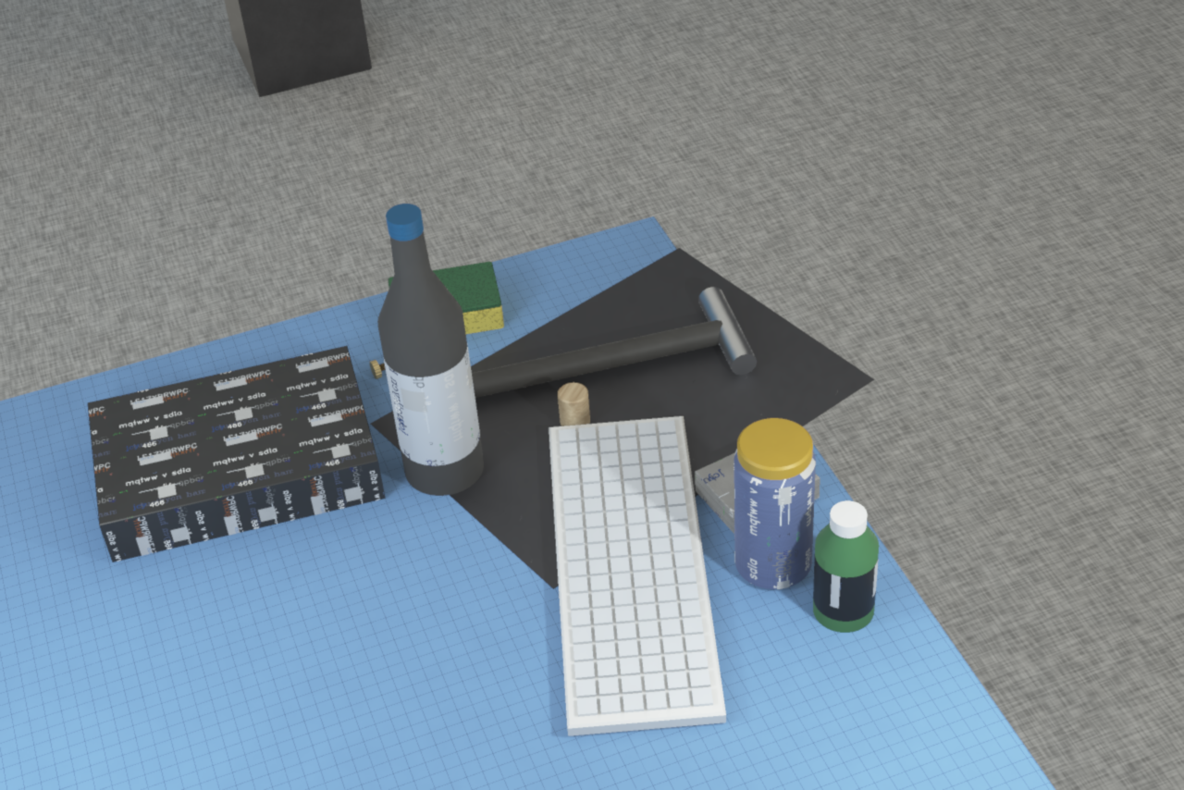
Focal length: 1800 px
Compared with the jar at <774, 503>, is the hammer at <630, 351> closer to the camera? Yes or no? No
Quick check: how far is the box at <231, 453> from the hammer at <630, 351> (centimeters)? 40
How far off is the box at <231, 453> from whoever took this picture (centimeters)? 168
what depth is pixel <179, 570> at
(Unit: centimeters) 164
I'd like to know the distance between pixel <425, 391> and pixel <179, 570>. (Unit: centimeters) 28
